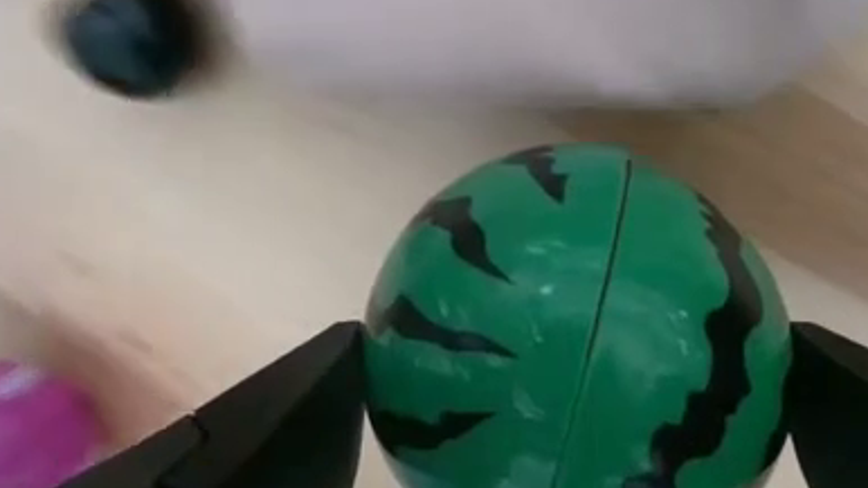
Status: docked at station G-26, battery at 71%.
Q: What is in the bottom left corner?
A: It is a blurry, rounded, pinkish-purple object.
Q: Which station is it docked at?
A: It is docked at station G-26.
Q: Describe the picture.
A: A black gripper has a shiny green toy watermelon with black stripes between its jaws, above a pale wood-like surface with blurry white, dark and pinkish-purple objects around it.
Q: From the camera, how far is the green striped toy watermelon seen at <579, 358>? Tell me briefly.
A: Depth: 86 millimeters.
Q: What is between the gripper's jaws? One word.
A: Watermelon
